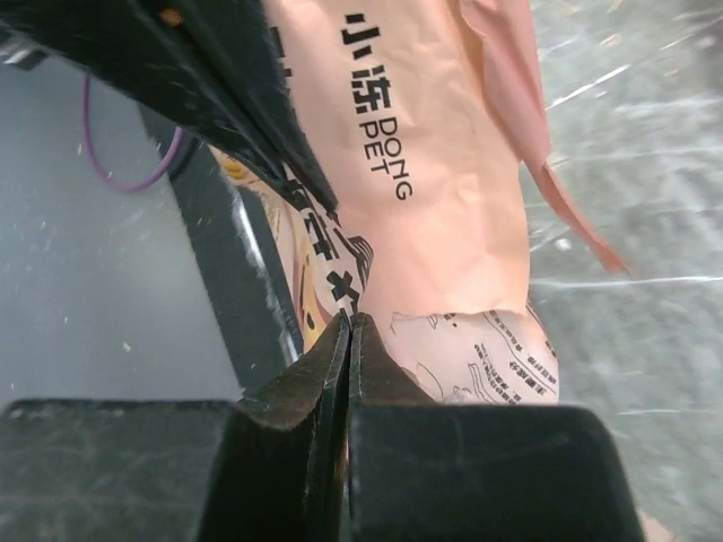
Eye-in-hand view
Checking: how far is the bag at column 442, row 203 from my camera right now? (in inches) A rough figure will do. Approximately 6 inches
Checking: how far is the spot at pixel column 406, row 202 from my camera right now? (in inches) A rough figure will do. Approximately 6 inches
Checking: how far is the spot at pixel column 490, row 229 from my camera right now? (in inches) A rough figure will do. Approximately 6 inches
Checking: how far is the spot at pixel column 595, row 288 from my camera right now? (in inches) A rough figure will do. Approximately 11 inches
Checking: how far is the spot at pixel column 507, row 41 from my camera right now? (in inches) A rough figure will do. Approximately 5 inches
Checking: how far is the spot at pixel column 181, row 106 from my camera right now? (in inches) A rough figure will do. Approximately 4 inches
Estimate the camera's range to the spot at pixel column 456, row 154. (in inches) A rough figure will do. Approximately 6 inches
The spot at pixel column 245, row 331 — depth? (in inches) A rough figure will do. Approximately 13 inches
